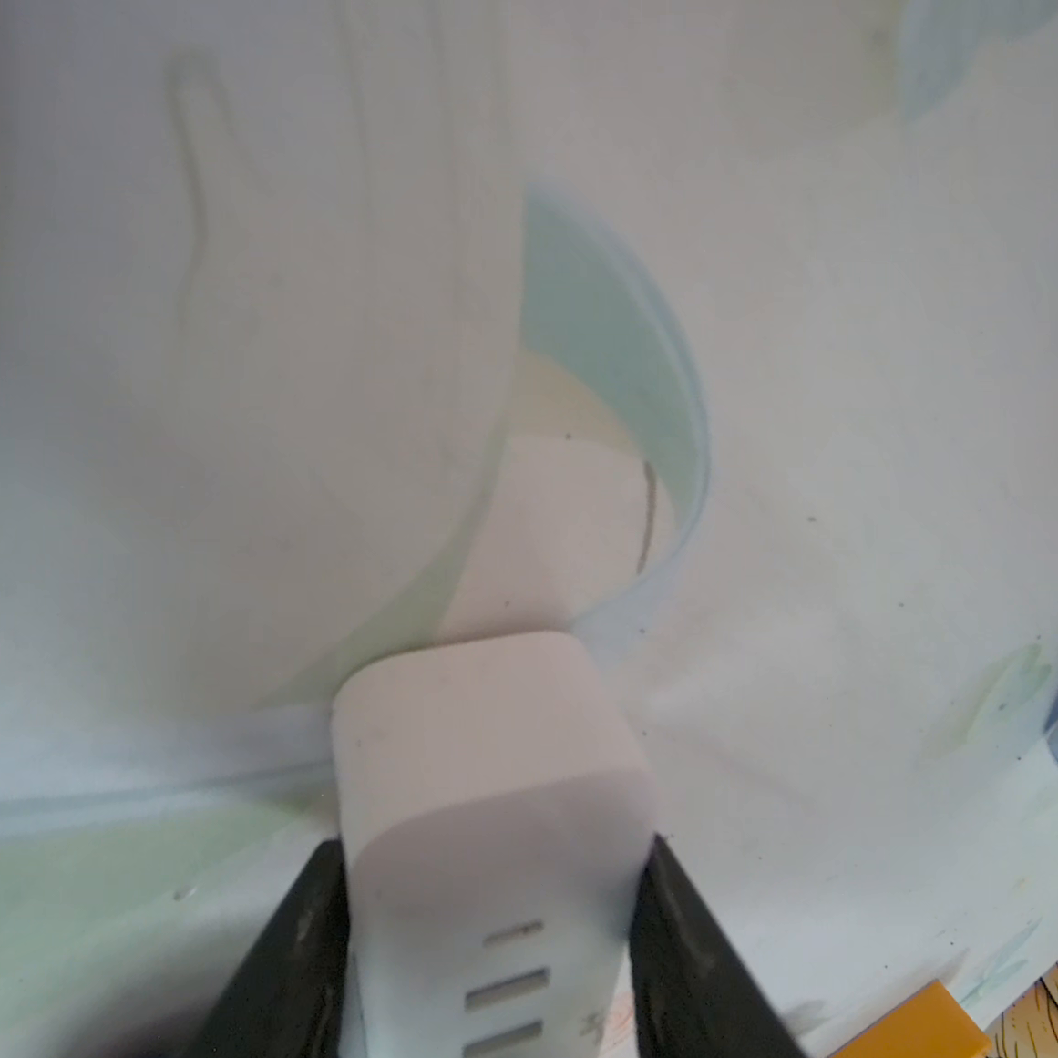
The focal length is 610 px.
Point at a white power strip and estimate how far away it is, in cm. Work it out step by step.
Location: (489, 765)
Opposite edges: (348, 882), (647, 855)
Span in the image = sqrt((647 - 348)^2 + (882 - 855)^2) = 300 px
True span: about 3.8 cm
Distance = focal length * true span / span in the image = 610 * 3.8 / 300 = 7.7 cm
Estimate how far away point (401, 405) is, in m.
0.072
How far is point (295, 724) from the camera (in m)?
0.087
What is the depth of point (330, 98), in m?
0.056
